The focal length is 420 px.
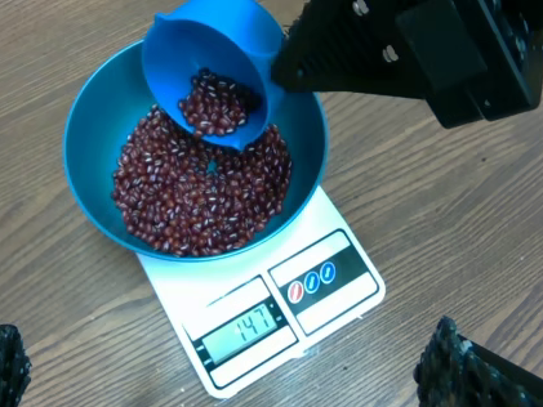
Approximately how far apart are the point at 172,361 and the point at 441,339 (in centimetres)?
25.3

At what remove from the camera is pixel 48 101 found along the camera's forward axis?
0.380 meters

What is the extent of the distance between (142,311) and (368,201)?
206 mm

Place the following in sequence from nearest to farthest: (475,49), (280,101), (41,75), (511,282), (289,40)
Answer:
(475,49)
(289,40)
(280,101)
(511,282)
(41,75)

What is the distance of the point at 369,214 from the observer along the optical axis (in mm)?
361

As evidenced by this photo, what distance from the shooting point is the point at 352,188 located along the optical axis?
1.208 feet

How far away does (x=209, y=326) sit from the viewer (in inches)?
11.79

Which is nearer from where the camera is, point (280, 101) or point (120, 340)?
point (280, 101)

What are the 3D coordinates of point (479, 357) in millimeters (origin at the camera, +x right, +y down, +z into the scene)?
(39, 29, 83)

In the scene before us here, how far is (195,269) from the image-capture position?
1.019 feet

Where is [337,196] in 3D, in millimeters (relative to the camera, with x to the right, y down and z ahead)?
(55, -6, 365)

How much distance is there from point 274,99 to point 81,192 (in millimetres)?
131

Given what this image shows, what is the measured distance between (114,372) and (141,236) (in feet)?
0.355

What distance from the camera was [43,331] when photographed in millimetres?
305

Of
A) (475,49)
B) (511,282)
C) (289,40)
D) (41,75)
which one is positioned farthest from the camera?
(41,75)

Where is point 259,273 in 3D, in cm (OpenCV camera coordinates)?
(-0.9, 5.2, 31.4)

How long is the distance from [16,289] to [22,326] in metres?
0.031

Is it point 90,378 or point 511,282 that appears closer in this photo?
point 90,378

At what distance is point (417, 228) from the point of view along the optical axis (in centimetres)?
35.9

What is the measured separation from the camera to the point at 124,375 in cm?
29.9

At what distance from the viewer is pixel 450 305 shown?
1.109 ft

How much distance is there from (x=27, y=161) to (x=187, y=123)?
0.614 ft

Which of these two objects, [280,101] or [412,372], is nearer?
[280,101]
